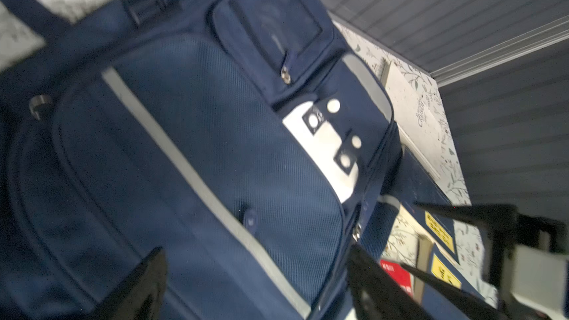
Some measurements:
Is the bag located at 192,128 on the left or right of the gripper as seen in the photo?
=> Left
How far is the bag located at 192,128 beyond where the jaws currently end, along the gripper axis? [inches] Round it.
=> About 4 inches
